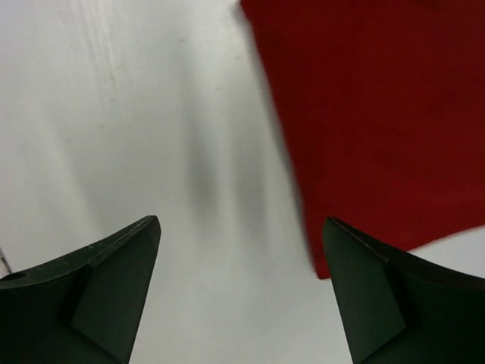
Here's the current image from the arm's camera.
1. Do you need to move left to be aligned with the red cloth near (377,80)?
No.
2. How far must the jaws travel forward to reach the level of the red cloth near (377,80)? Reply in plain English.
The red cloth near (377,80) lies ahead of the gripper tips, along the gripper axis, by 122 mm.
